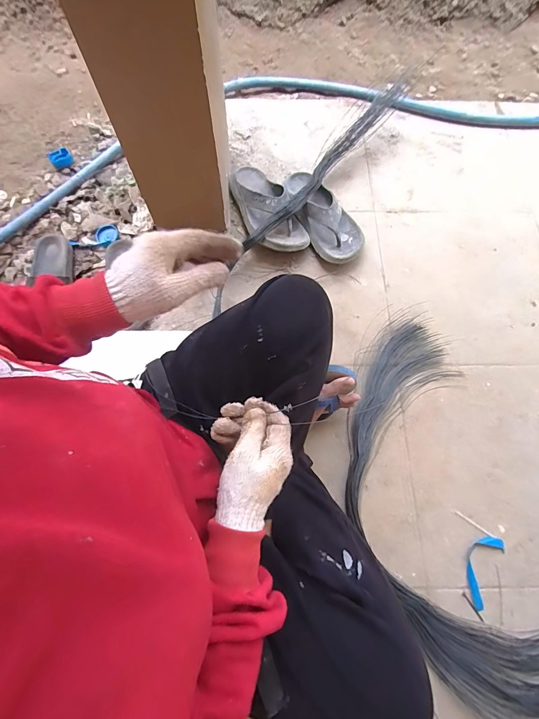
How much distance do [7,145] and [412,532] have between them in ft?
4.56

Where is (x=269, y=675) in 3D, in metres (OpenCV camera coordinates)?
(0.000, 0.337, 0.359)

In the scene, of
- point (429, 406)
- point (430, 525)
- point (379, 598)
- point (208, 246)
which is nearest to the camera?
point (208, 246)

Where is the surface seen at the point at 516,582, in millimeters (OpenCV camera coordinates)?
(409, 369, 558)

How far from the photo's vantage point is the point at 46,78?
1038 millimetres

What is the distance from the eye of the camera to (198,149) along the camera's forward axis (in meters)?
0.63

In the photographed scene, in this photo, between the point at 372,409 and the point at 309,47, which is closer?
the point at 372,409

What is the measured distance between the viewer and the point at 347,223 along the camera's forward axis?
0.78 metres

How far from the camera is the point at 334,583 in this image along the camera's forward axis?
407 millimetres

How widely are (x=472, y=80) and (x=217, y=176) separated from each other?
0.91m

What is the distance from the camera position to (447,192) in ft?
2.75

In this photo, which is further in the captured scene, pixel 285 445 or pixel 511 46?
pixel 511 46

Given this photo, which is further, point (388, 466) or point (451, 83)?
point (451, 83)

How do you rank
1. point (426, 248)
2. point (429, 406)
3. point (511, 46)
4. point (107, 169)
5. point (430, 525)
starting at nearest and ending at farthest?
1. point (430, 525)
2. point (429, 406)
3. point (426, 248)
4. point (107, 169)
5. point (511, 46)

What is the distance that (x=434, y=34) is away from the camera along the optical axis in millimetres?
1021

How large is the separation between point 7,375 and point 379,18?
140.3 centimetres

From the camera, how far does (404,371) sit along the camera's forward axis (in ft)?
2.25

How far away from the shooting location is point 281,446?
0.37 meters

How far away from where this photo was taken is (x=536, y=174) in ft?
2.80

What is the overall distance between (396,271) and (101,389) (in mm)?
698

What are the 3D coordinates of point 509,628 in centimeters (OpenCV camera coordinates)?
(38.0, 42.4, 53.2)

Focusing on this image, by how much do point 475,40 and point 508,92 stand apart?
0.21 m

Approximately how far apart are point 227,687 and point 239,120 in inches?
44.33
